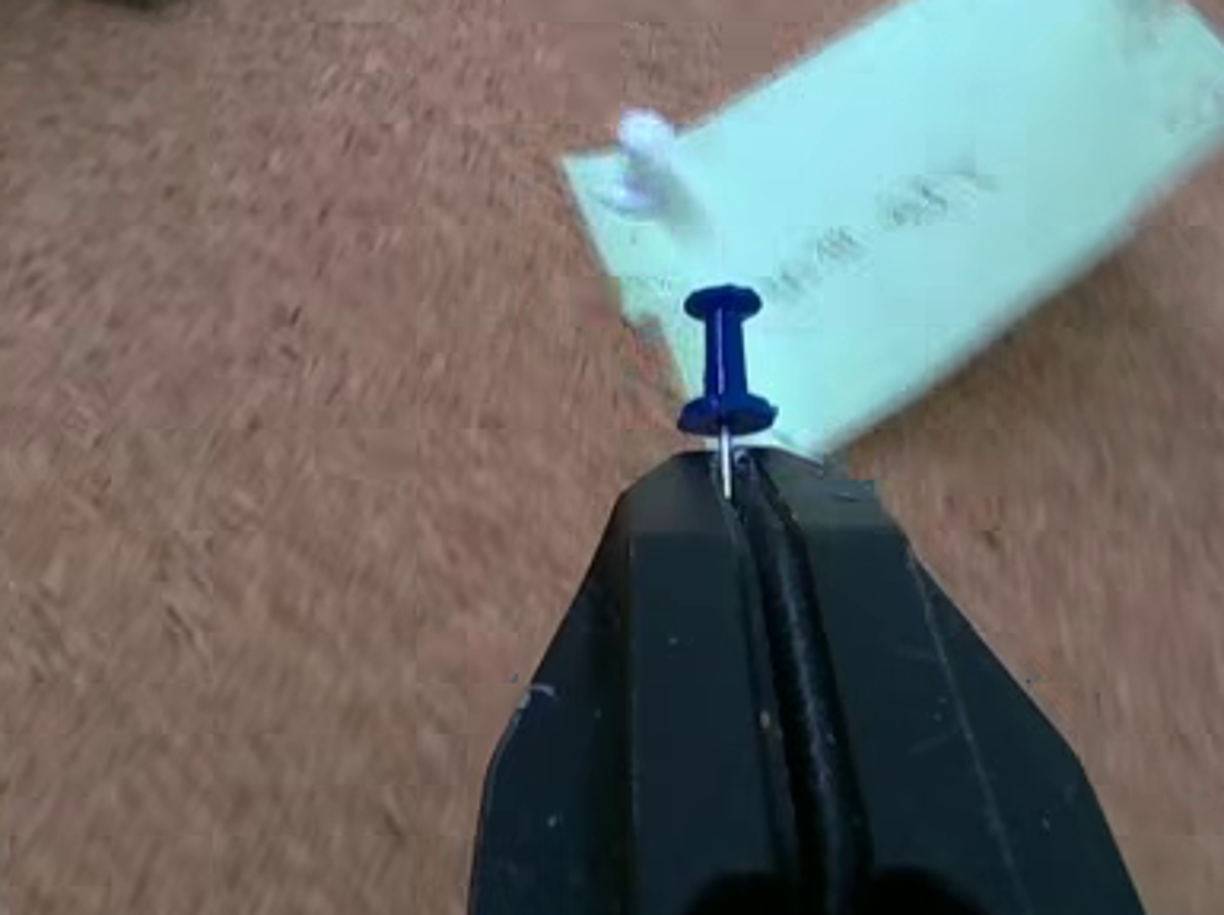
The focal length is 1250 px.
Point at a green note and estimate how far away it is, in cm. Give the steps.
Location: (907, 189)
Edge pixels: (852, 34), (1009, 325)
Apparent span = √((1009 − 852)² + (325 − 34)²) = 331 px
Physical span ≈ 4.6 cm
Depth = focal length × physical span / apparent span = 1250 × 4.6 / 331 = 17.4 cm
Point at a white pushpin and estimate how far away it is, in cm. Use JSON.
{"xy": [643, 179], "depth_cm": 16.5}
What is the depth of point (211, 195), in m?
0.157
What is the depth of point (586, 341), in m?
0.154
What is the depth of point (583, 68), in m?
0.174
